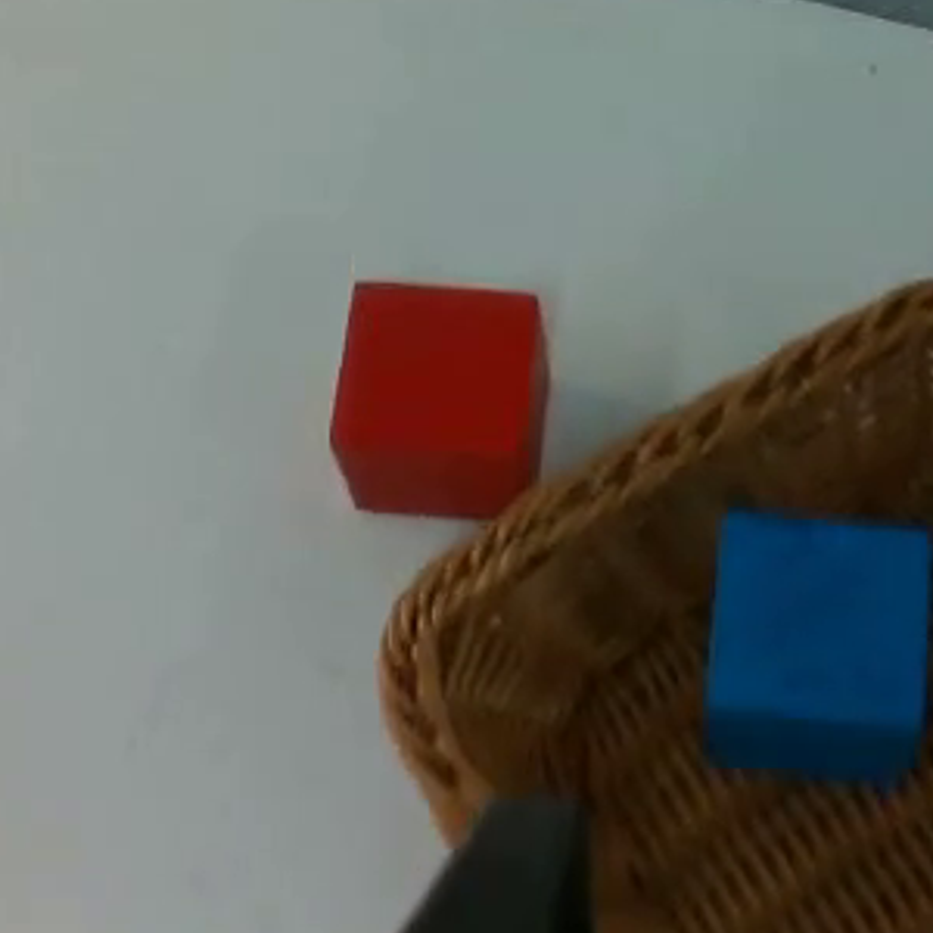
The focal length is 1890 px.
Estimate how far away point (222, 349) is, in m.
0.541
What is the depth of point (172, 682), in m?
0.498
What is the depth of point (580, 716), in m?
0.479
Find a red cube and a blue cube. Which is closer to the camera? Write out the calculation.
Red cube: at (440, 405), depth: about 47.9 cm
Blue cube: at (819, 601), depth: about 43.4 cm
Comparison: 43.4 < 47.9
Closer: blue cube
